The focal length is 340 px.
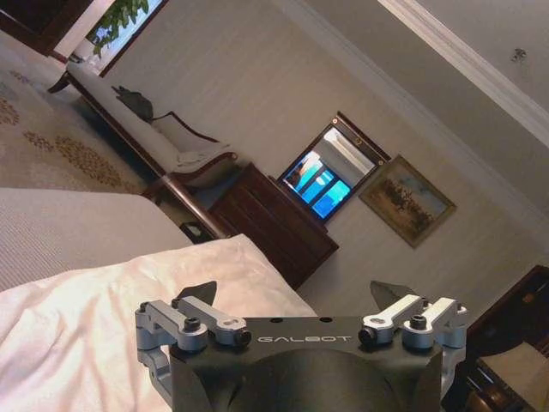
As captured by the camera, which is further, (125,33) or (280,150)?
(125,33)

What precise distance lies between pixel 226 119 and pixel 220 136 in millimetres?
197

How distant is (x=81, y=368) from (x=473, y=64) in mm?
2943

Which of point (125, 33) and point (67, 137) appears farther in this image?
point (125, 33)

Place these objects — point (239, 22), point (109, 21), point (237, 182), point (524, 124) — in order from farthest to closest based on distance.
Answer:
1. point (109, 21)
2. point (239, 22)
3. point (237, 182)
4. point (524, 124)

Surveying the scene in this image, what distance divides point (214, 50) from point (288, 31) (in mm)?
846

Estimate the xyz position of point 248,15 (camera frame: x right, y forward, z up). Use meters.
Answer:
(-0.306, 3.692, 2.149)

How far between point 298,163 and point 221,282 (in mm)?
2639

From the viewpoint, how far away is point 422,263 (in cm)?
349.1

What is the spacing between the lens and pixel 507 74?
7.758ft

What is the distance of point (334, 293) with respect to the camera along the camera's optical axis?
11.812ft

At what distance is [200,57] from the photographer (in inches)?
147.87

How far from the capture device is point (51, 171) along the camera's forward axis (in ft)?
7.082

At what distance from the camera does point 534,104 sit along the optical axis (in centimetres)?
239.2

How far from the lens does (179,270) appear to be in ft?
3.163

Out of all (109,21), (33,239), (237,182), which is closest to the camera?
(33,239)

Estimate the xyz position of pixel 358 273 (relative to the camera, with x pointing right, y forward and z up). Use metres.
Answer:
(0.865, 3.570, -0.664)

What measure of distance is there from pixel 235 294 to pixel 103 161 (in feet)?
7.796

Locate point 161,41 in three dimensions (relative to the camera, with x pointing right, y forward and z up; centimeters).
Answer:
(-129.9, 380.9, 191.6)

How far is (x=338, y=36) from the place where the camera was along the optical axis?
11.513 feet

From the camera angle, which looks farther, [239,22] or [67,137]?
[239,22]

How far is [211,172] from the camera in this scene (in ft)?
10.214

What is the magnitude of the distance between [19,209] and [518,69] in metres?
2.859
